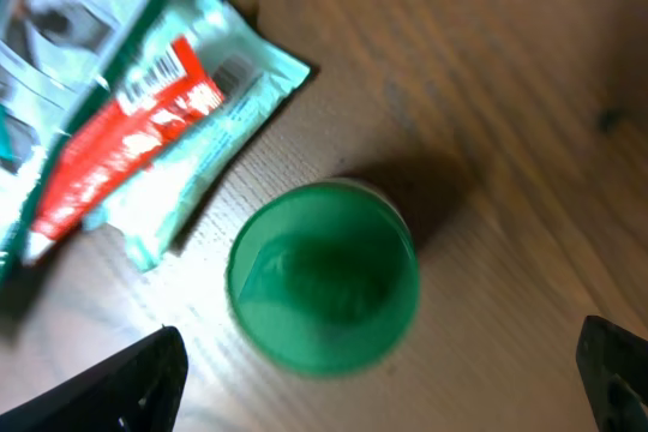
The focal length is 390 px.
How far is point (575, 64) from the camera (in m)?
0.199
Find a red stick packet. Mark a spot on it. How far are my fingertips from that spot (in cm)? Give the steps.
Where the fingertips would meet: at (372, 357), depth ≈ 9.5 cm
Red stick packet: at (167, 100), depth ≈ 16.5 cm
Forward = object depth - fingertip depth = 16.5 - 9.5 = 7.0 cm
Right of the fingertips ≈ -8.8 cm
Down from the fingertips ≈ -8.3 cm
Distance = √(forward² + right² + down²) = √(7.0² + (-8.8)² + (-8.3)²) = 14.0 cm
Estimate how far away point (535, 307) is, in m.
0.215
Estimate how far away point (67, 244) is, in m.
0.216
